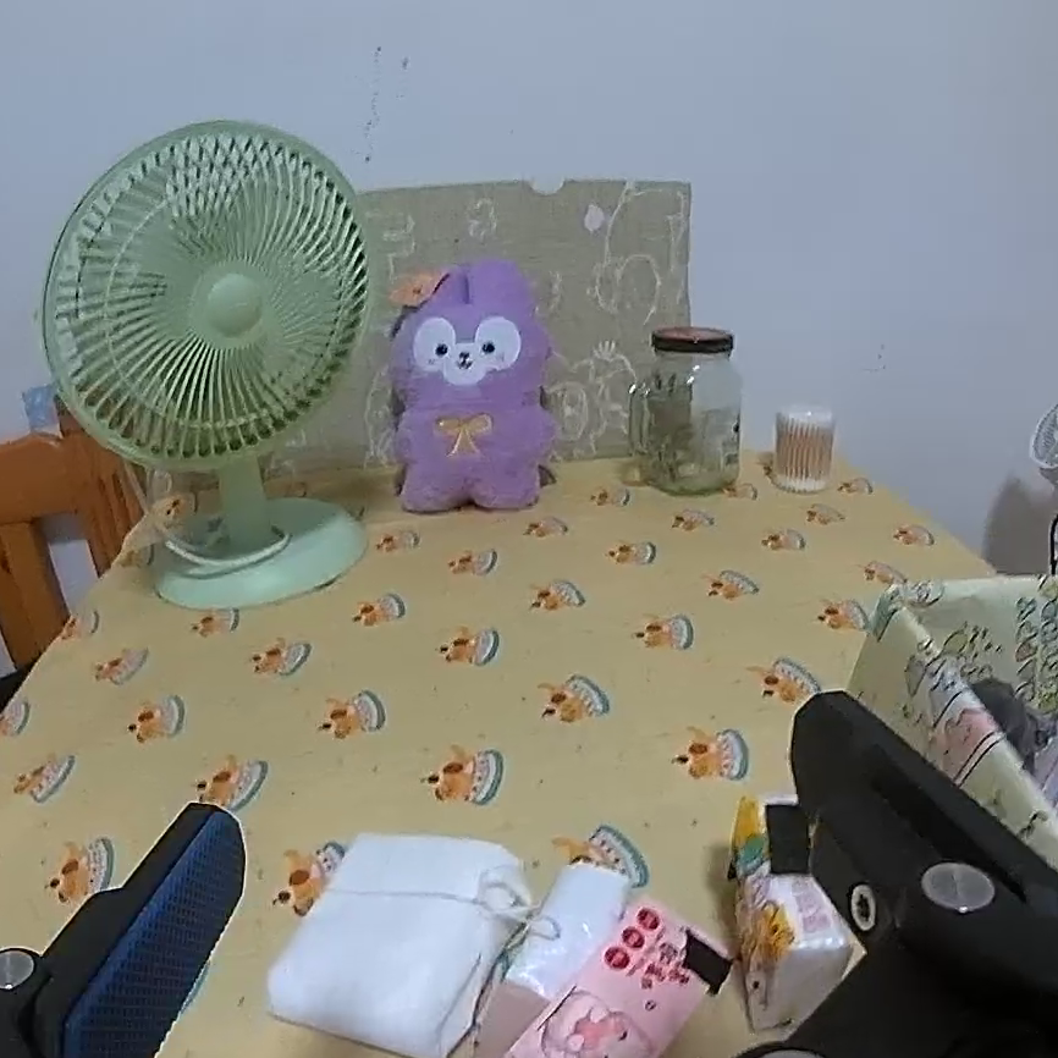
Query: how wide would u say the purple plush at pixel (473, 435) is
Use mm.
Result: 124 mm
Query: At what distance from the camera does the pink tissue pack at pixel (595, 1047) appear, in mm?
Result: 207 mm
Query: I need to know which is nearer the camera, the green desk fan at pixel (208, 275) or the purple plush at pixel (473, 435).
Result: The green desk fan
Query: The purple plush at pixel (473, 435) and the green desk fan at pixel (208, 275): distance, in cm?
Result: 28.2 cm
